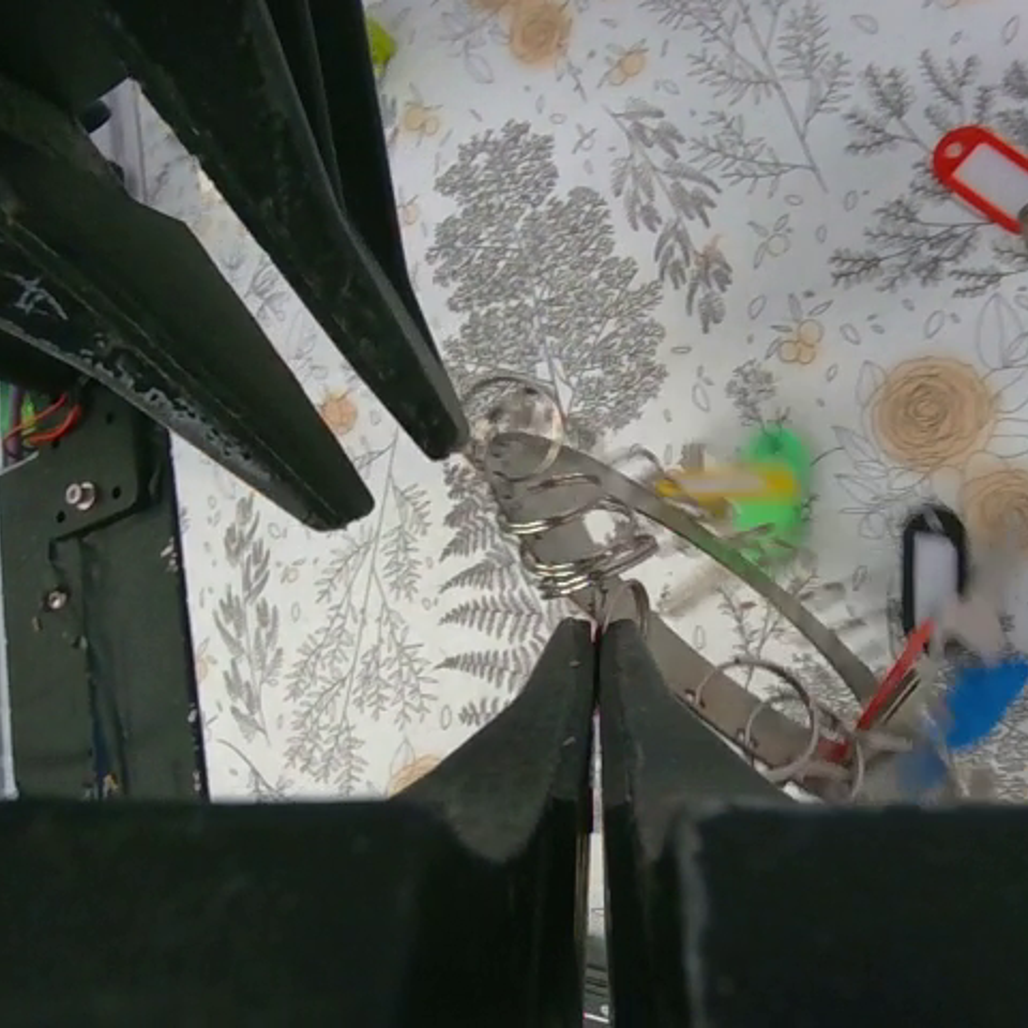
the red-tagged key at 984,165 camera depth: 31 centimetres.
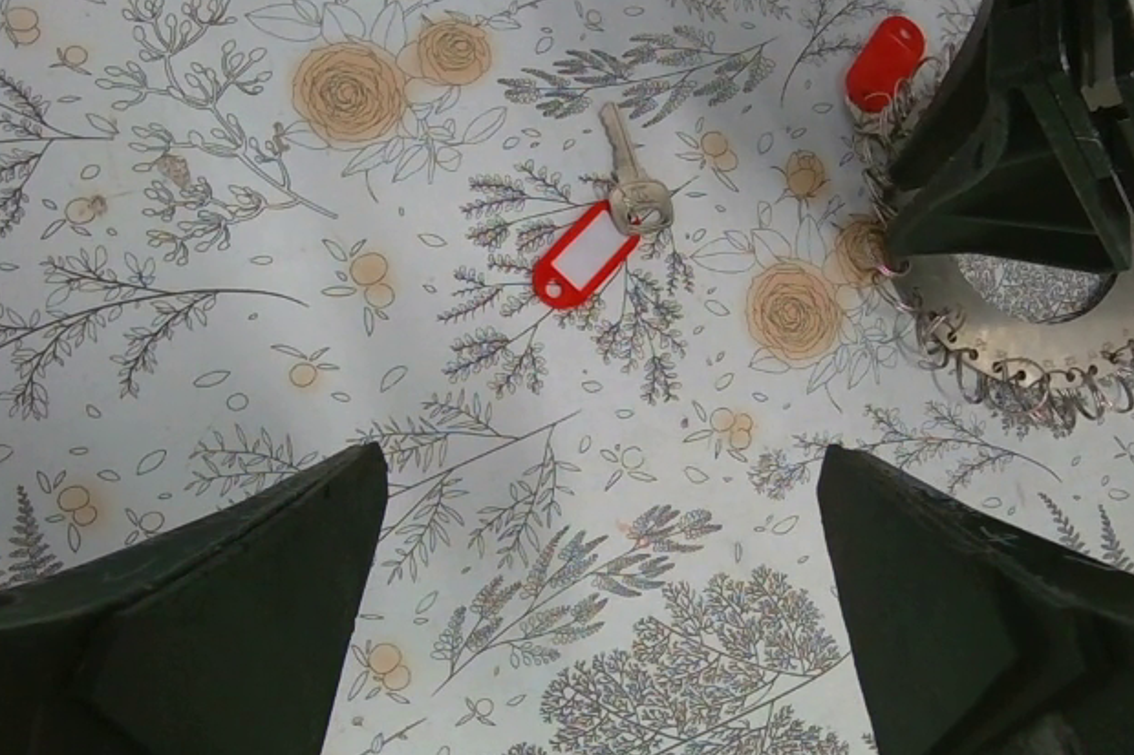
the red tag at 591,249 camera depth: 29 centimetres.
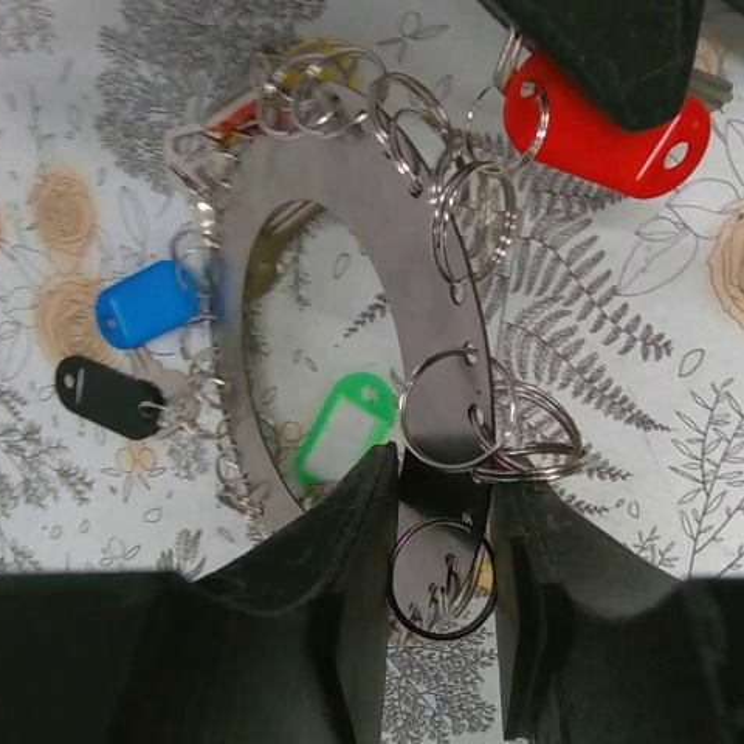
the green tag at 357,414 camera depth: 22 centimetres.
